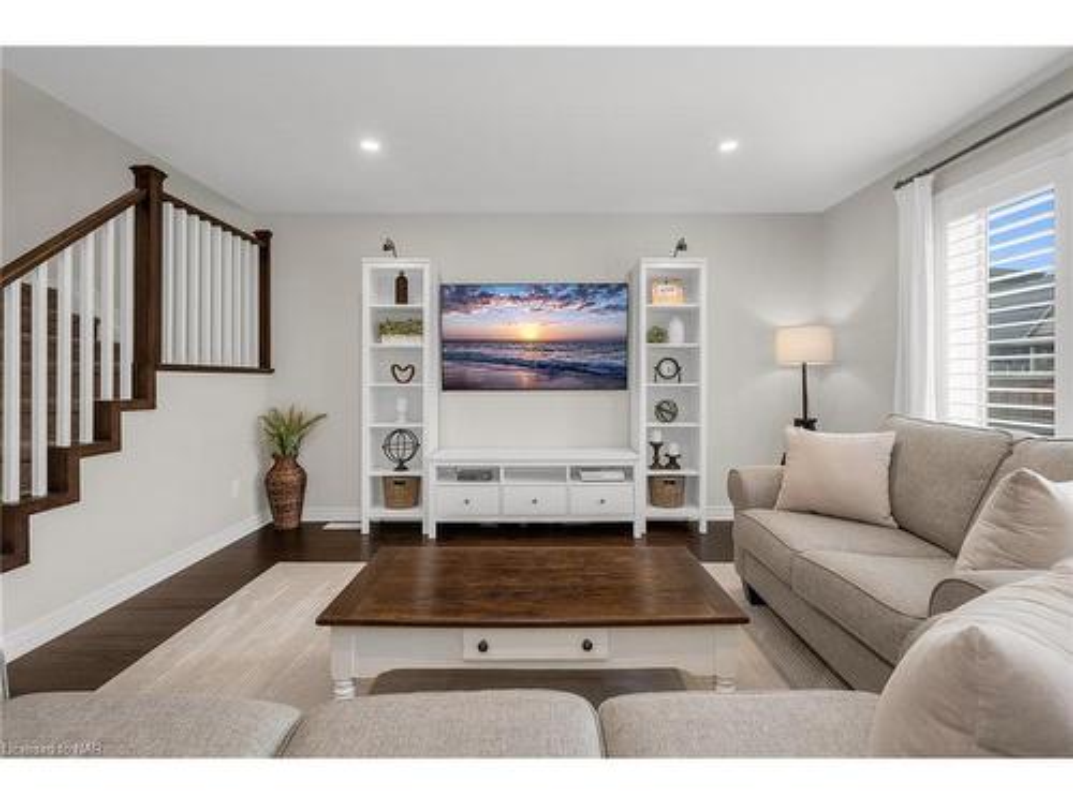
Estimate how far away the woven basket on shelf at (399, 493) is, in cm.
413.7
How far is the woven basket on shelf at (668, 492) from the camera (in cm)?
417.6
